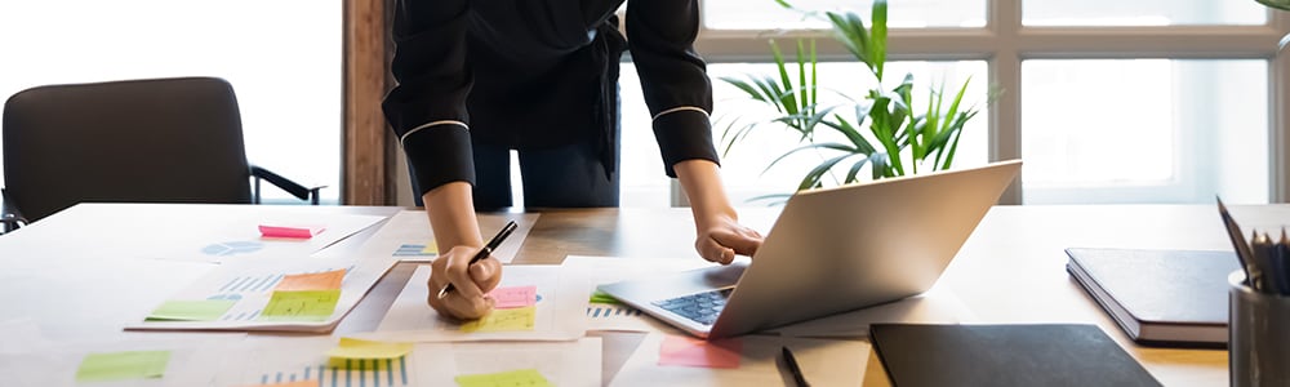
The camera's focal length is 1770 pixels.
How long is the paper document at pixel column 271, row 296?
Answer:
Around 0.9 feet
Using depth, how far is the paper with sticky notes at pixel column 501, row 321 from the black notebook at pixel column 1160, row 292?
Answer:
Around 2.1 feet
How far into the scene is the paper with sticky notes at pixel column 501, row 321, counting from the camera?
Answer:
Around 5.6 feet
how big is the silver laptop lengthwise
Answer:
Around 1.3 feet
